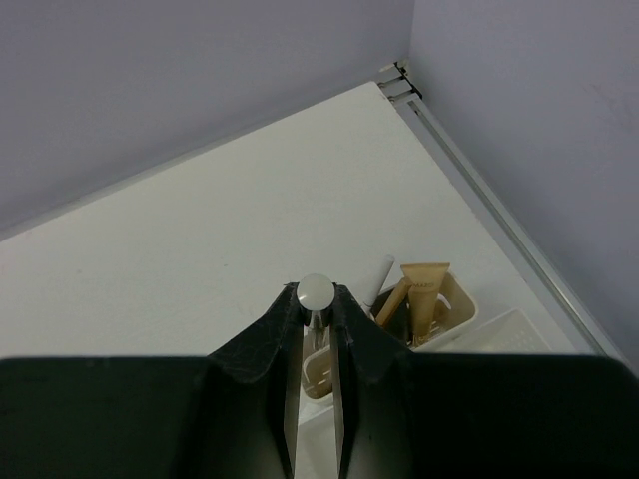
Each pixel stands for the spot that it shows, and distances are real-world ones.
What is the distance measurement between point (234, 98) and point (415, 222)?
10.95 inches

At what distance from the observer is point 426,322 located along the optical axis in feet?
0.957

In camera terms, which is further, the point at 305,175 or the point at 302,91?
the point at 302,91

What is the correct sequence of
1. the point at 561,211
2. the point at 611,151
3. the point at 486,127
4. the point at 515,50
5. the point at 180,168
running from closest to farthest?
the point at 611,151, the point at 515,50, the point at 561,211, the point at 486,127, the point at 180,168

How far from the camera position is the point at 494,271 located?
15.83 inches

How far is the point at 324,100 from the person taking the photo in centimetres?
55.1

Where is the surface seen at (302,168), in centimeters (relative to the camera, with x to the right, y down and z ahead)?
(-1.7, -8.6, 48.6)

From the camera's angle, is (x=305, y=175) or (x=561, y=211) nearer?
(x=561, y=211)

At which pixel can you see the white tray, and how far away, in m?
(519,334), 0.302 m

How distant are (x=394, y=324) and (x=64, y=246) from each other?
41.9cm

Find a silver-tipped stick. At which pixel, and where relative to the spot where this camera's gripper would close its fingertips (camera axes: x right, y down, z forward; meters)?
[316, 290], offset (0.000, -0.004, -0.022)

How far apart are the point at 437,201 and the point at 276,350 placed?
0.395 meters

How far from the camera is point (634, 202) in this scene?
1.050 feet

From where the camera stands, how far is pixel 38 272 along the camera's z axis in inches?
18.28

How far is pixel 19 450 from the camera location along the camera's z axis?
2.9 cm

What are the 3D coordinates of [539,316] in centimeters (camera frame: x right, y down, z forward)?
(21.7, 7.6, 37.8)

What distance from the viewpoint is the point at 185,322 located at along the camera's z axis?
16.41 inches

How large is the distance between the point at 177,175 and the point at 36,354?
25.6 centimetres

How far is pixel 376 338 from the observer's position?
91 mm
